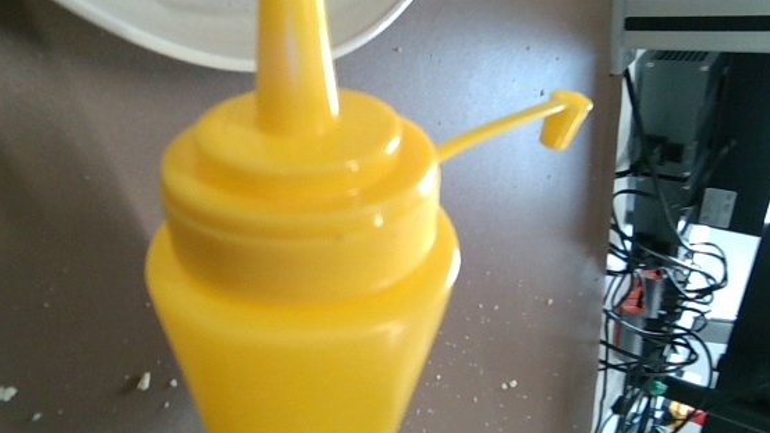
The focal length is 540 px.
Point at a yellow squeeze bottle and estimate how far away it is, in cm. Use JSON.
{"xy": [302, 261], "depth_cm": 6.4}
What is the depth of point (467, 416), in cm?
38.0
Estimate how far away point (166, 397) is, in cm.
18.0
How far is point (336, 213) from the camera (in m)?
0.064
